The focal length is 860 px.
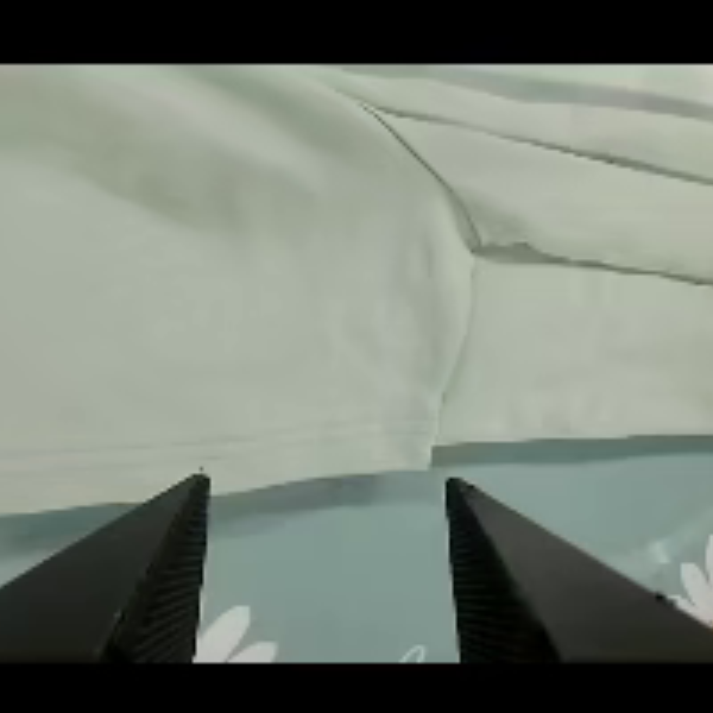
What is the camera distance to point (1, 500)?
29.1cm

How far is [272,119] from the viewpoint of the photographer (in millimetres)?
336

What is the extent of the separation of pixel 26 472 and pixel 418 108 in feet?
0.704

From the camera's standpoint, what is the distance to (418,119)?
36.8 centimetres

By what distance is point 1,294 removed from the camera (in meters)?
0.292

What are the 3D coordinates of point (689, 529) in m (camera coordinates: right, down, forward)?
(0.171, 0.089, 0.440)

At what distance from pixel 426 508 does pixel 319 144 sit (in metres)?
0.159

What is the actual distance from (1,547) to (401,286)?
0.184m

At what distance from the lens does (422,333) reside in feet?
1.205

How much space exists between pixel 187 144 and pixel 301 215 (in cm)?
5.2

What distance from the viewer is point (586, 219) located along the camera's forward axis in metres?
0.408

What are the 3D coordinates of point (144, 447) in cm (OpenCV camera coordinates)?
(-7.8, 3.3, 31.3)

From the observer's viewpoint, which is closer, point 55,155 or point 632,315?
point 55,155

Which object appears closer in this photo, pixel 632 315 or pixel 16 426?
pixel 16 426

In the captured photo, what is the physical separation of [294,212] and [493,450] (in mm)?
139

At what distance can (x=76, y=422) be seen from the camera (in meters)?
0.302

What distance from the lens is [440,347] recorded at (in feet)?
1.218

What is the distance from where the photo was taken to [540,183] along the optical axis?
1.297 ft

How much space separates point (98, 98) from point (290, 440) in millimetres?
146

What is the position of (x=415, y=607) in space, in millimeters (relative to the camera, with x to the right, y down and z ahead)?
(25, 108, 366)

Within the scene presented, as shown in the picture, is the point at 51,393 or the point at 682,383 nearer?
the point at 51,393
